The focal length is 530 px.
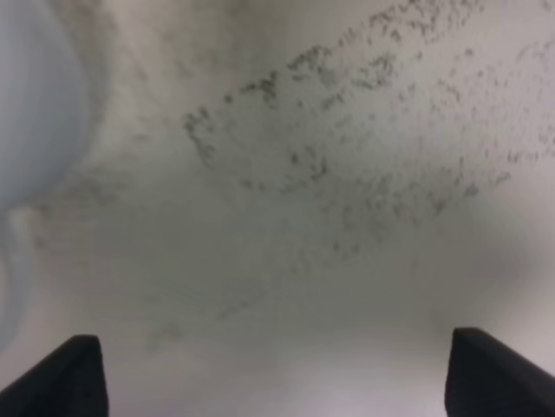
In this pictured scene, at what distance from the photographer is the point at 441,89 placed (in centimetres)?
15.0

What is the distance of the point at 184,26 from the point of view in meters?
0.158

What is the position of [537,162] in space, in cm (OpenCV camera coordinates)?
(7.3, -1.2, 14.8)

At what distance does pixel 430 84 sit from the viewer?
15.0cm

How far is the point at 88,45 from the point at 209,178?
55 mm

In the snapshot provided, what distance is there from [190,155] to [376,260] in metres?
0.064

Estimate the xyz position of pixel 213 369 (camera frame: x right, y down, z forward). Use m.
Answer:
(-0.019, 0.049, 0.160)

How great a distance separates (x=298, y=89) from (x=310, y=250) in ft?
0.156

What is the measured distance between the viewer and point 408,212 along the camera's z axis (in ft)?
0.501

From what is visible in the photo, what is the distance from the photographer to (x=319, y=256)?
0.512 ft

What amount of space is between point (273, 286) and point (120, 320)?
0.049 m

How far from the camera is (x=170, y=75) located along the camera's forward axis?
0.159m

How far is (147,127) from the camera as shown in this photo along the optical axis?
0.160 meters

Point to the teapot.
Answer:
(35,103)

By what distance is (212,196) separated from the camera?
0.159 metres
